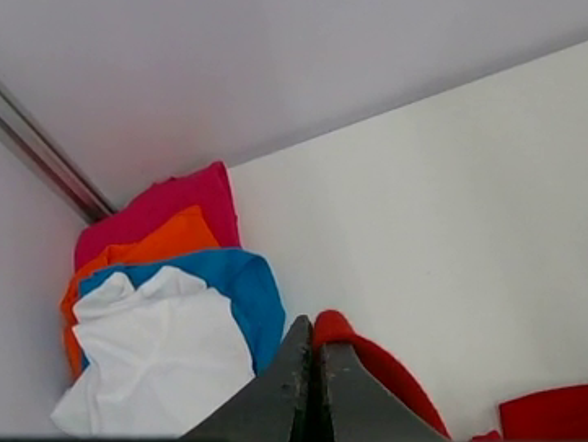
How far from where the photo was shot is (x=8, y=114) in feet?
2.158

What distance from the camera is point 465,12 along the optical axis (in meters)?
0.692

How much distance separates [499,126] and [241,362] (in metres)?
0.392

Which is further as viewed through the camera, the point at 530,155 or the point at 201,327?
the point at 530,155

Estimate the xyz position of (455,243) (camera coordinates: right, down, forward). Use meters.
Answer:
(0.168, 0.024, 0.656)

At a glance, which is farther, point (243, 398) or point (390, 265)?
point (390, 265)

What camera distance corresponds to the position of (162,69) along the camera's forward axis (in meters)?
0.674

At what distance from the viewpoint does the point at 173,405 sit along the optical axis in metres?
0.576

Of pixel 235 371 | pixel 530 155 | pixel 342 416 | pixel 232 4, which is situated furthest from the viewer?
pixel 530 155

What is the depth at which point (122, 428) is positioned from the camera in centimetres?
56.0

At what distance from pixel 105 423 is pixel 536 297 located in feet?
1.371

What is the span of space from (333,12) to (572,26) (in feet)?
0.978

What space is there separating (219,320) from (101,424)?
138 mm

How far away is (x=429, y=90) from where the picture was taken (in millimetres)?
775

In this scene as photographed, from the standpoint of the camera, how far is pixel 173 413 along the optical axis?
572 millimetres

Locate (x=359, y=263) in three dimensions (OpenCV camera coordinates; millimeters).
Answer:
(70, 45, 676)

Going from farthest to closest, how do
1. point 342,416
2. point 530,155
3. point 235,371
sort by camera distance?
point 530,155
point 235,371
point 342,416

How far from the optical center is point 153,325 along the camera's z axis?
599mm

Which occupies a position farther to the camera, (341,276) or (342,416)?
(341,276)

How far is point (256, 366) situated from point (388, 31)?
0.380 m

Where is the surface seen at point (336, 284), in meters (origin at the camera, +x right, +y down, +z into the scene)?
(0.045, 0.067, 0.671)

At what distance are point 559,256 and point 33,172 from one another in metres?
0.562

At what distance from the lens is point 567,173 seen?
662mm
